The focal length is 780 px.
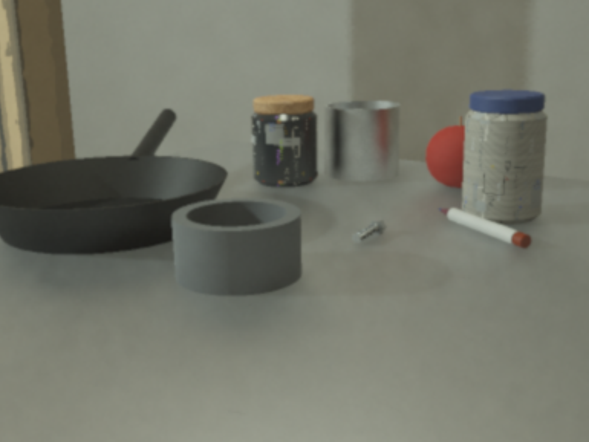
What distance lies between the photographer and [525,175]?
703mm

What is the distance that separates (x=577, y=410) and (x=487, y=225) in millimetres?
305

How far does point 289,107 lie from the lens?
2.814 ft

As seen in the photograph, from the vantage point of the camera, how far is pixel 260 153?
2.883ft

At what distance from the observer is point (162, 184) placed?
82.9 cm

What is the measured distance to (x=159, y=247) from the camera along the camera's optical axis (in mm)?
671

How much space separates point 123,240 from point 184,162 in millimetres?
191

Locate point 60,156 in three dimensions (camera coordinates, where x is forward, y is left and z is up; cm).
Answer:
(193.3, 58.5, 16.1)

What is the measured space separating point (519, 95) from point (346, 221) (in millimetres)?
190

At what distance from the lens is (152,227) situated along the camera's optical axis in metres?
0.66

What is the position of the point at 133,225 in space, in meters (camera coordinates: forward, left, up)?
(0.645, 0.133, -0.004)

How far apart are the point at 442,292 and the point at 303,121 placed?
1.190 feet

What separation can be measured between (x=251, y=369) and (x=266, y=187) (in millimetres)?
462

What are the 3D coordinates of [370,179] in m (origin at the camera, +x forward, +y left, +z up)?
(0.906, -0.088, 0.048)

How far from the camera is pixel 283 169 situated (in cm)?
87.2

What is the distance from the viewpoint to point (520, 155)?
0.70 meters

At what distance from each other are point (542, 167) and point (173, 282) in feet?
1.16

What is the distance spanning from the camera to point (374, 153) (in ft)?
2.95
